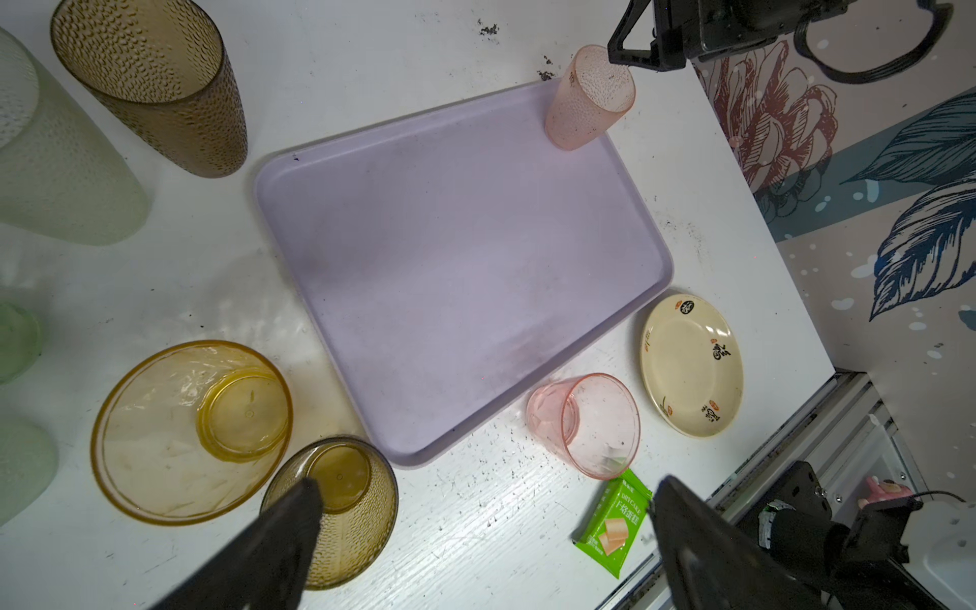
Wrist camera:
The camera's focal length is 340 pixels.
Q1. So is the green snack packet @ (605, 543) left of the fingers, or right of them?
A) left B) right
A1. B)

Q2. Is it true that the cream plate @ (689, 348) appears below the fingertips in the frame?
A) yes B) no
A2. B)

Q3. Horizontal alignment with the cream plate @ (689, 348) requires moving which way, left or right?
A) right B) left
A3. A)

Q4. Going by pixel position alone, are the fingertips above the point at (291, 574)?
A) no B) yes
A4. B)

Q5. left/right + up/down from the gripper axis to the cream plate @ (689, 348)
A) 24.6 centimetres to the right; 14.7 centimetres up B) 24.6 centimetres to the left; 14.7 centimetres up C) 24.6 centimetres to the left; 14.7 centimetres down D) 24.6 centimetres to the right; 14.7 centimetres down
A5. D)

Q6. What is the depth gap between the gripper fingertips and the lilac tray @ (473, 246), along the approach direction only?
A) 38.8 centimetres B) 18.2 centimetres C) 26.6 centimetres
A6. C)

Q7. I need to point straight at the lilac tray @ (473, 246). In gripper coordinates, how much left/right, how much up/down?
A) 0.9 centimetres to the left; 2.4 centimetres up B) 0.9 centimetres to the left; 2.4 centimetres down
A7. B)

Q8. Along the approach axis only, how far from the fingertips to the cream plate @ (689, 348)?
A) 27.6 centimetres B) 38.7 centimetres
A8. A)

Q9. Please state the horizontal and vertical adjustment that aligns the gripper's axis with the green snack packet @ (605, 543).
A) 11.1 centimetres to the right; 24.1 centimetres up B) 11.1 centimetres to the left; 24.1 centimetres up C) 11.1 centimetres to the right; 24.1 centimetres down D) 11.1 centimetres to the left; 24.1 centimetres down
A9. C)

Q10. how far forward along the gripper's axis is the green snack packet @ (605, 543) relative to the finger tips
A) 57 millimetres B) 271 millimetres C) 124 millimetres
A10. C)

